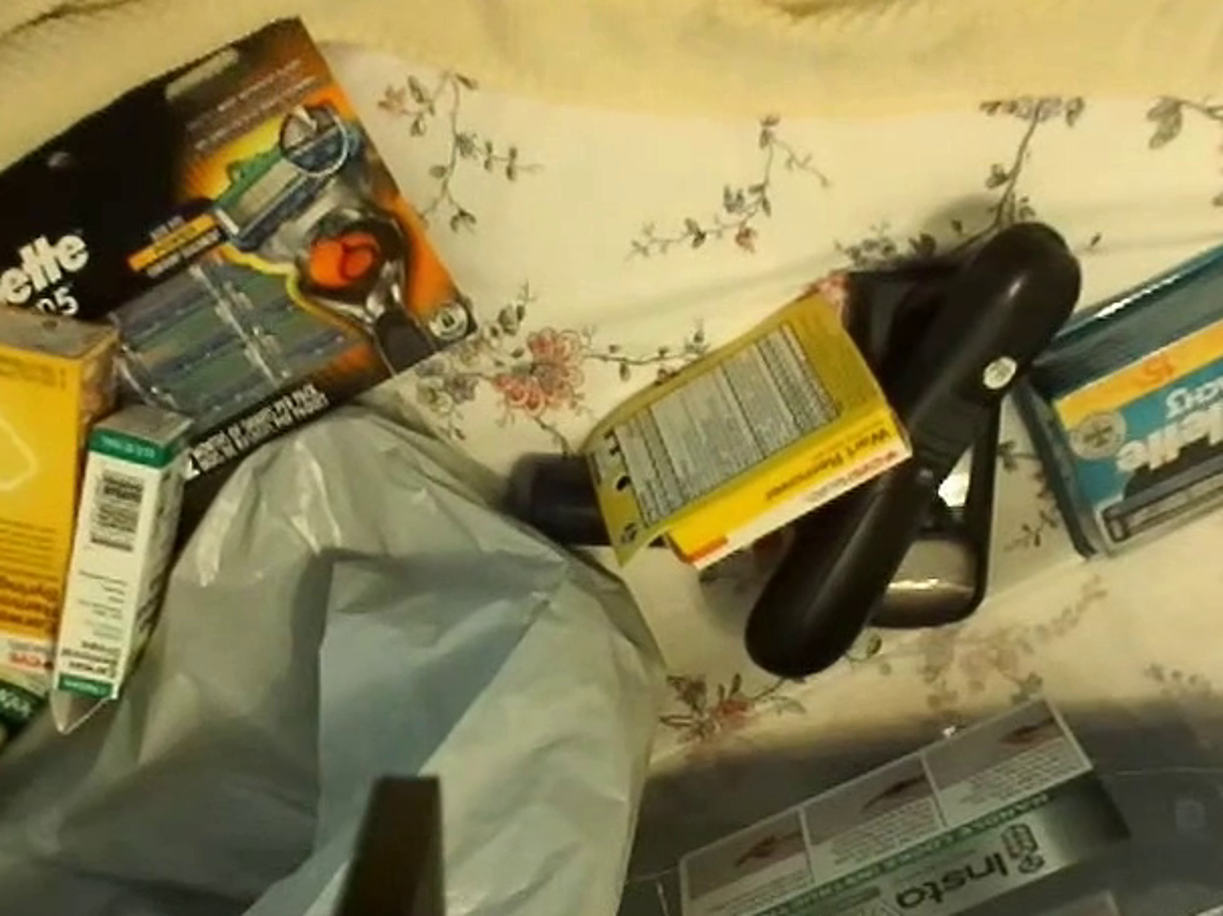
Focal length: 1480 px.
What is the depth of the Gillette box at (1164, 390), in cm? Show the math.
Actual span ~ 9.0 cm
Edge pixels: (1121, 295), (1216, 504)
Span in pixels = sqrt((1216 - 1121)**2 + (504 - 295)**2) = 230 px
Depth = focal length * actual span / span in pixels = 1480 * 9.0 / 230 = 57.9 cm
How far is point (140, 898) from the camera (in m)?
0.59
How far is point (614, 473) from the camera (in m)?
0.57
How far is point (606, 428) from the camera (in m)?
0.59
